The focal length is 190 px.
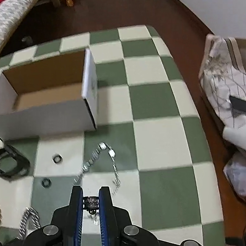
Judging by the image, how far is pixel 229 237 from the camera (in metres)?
0.538

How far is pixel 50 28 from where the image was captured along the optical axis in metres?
1.557

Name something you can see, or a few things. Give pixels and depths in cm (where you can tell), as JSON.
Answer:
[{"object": "thin silver pendant chain", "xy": [91, 202]}, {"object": "checkered bench", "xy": [167, 130], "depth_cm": 28.7}]

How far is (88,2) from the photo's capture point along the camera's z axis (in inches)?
73.81

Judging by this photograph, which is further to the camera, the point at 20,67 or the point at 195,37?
the point at 195,37

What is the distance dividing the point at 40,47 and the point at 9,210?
427mm

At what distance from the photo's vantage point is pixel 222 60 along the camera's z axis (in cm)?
69.5

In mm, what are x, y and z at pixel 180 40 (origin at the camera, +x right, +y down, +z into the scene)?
(417, -578, 1233)

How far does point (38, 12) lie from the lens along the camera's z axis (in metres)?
1.941

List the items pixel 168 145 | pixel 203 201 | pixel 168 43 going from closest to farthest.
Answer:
pixel 203 201, pixel 168 145, pixel 168 43

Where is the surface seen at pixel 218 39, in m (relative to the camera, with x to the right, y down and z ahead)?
(0.390, -0.334, 0.651)

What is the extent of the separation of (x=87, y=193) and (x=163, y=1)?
2.057 meters

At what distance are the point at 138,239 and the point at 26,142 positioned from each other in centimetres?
28.6

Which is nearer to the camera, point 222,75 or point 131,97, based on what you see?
point 131,97

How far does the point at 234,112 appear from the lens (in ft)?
1.976

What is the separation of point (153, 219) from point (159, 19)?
157.9cm

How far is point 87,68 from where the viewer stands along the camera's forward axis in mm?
275

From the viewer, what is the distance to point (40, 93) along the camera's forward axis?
362 millimetres
